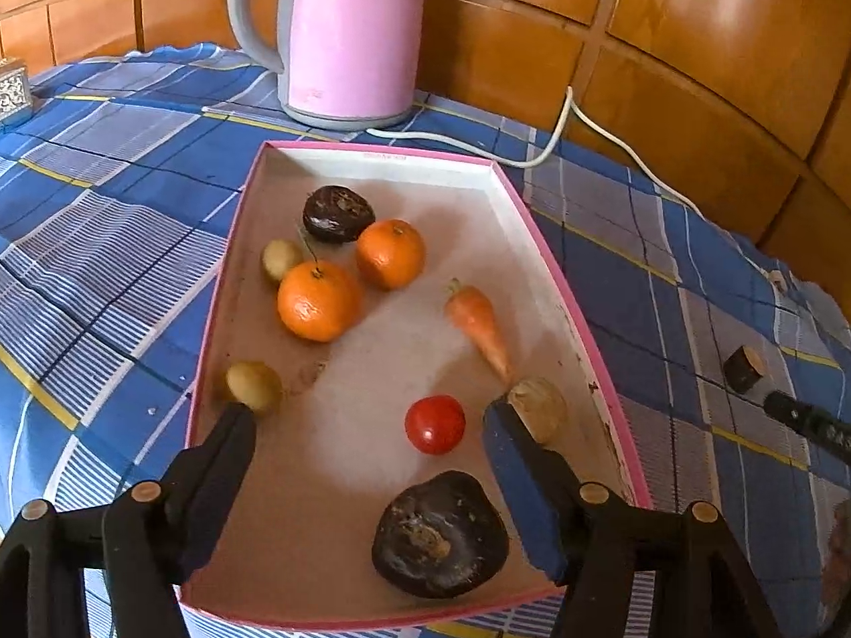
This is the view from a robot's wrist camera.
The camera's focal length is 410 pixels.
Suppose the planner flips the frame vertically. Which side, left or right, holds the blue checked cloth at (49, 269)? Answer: left
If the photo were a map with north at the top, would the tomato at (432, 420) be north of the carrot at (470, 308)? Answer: no
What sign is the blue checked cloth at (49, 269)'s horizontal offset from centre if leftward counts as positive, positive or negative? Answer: positive
